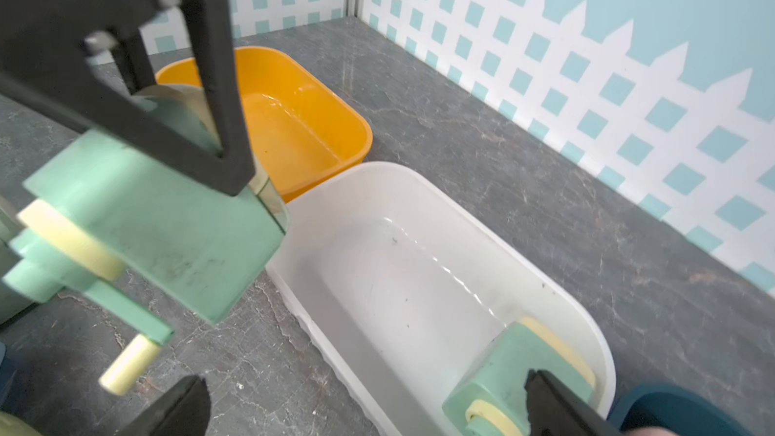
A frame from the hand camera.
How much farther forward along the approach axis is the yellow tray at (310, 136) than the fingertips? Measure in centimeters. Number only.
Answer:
35.3
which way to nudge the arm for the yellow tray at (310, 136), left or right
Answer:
left
